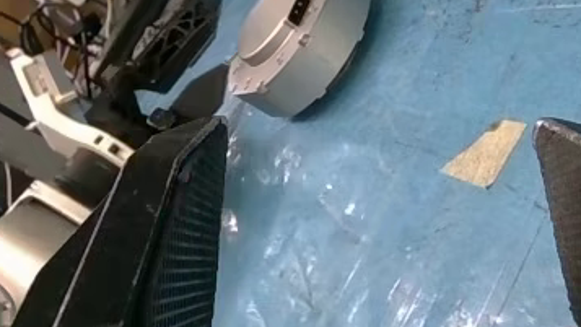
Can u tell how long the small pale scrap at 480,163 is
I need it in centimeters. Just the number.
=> 2.8
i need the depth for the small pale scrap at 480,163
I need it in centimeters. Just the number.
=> 21.5
